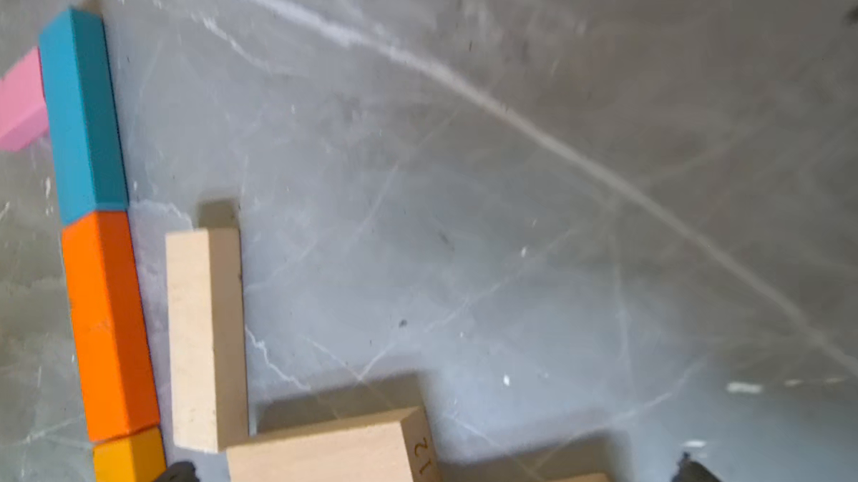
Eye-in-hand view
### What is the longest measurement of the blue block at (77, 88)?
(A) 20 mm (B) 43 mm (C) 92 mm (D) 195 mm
(C) 92 mm

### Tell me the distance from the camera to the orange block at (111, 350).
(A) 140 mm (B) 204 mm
(B) 204 mm

